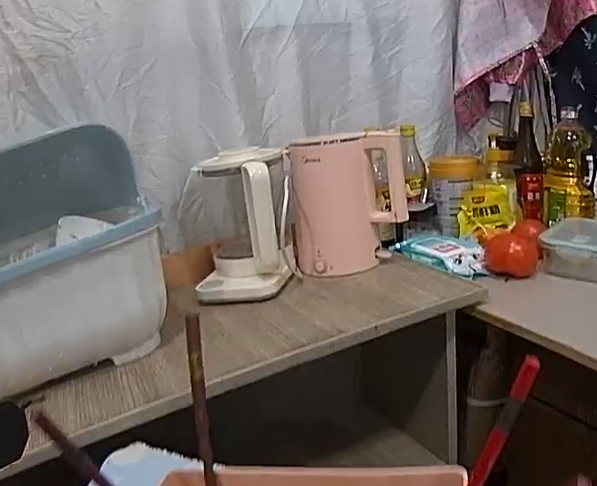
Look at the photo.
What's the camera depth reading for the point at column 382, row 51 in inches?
43.0 inches
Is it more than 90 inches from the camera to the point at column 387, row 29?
no
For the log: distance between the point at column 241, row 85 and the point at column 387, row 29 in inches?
13.5 inches
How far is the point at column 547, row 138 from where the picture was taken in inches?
39.1 inches
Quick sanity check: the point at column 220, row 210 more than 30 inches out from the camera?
yes
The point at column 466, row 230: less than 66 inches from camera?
yes
